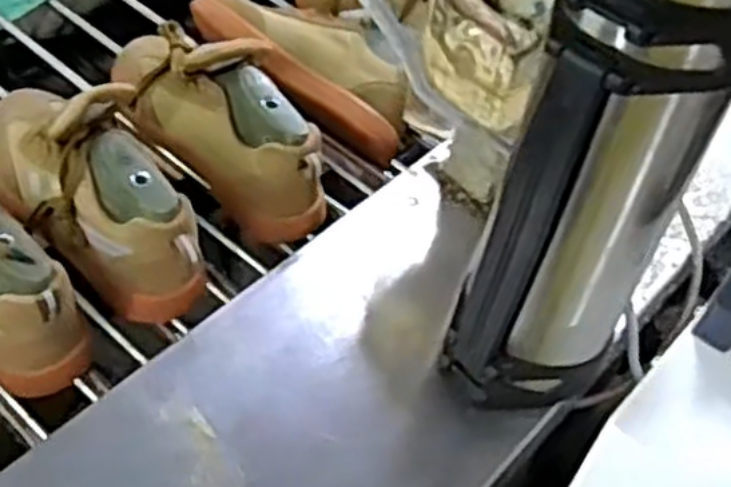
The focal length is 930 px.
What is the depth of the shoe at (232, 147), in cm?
87.0
